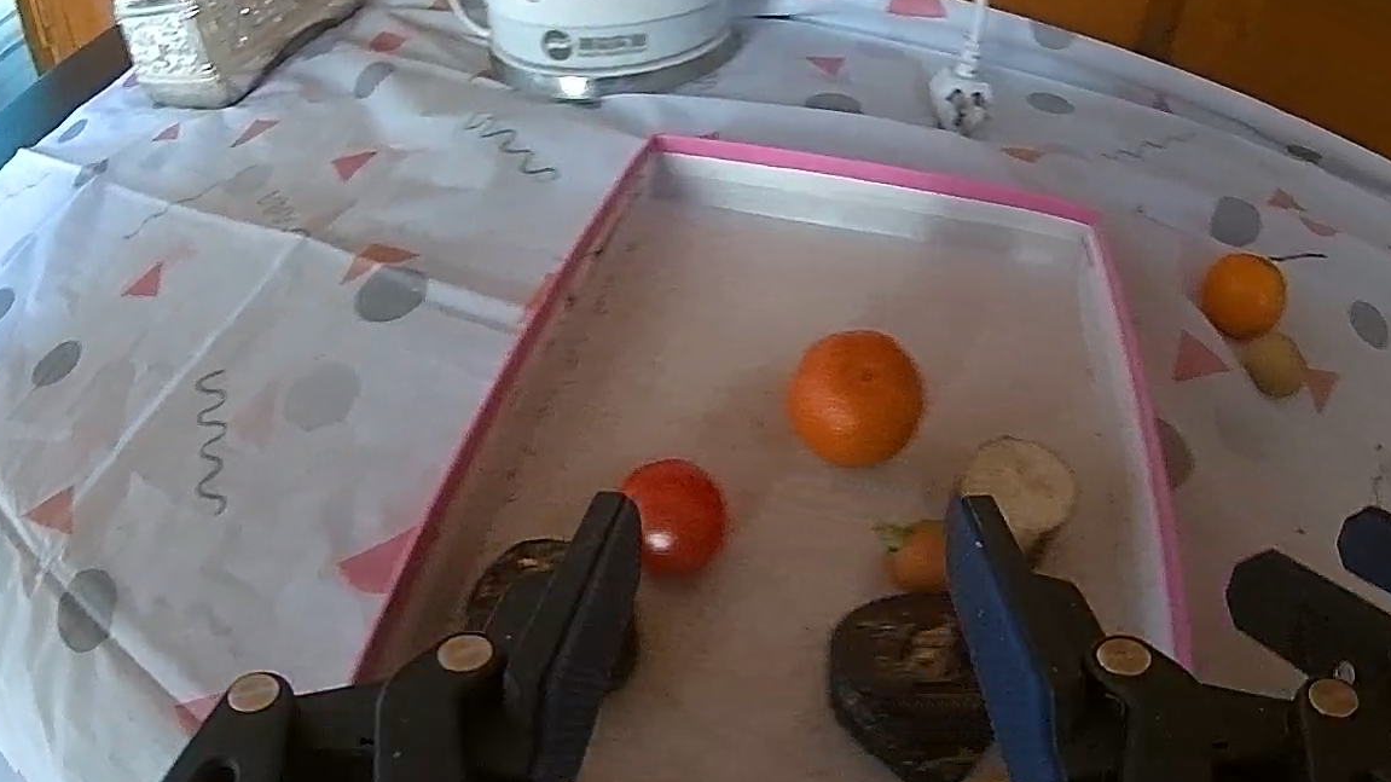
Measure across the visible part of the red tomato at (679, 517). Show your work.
Actual span ≈ 2.9 cm
Opposite edges: (662, 460), (695, 570)
Apparent span = √((695 − 662)² + (570 − 460)²) = 115 px
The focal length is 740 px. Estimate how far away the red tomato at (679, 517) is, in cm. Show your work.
Distance = focal length × actual span / apparent span = 740 × 2.9 / 115 = 18.7 cm
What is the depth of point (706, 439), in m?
0.219
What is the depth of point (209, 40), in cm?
33.6
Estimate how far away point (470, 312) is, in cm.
25.2
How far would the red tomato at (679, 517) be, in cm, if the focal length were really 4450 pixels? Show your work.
Distance = focal length × actual span / apparent span = 4450 × 2.9 / 115 = 112.2 cm
